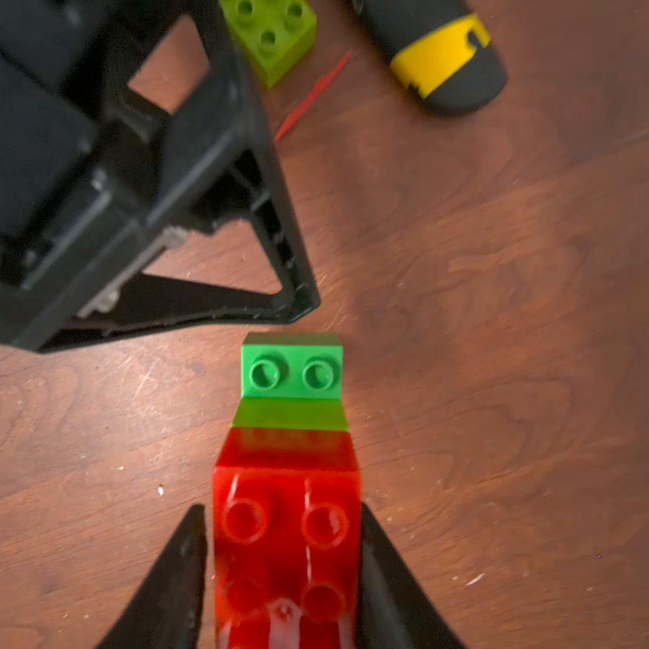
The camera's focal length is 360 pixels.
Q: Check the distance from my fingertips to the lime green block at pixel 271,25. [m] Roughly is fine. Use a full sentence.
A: The distance separating the lime green block at pixel 271,25 from the fingertips is 0.19 m.
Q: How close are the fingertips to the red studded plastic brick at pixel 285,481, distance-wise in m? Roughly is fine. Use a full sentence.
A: Measured from the fingertips, the red studded plastic brick is 0.03 m away.
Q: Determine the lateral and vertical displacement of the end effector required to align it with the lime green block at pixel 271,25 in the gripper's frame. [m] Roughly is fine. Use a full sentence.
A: The alignment correction needed for the lime green block at pixel 271,25 in the gripper frame is 0.01 m to the left and 0.13 m up.
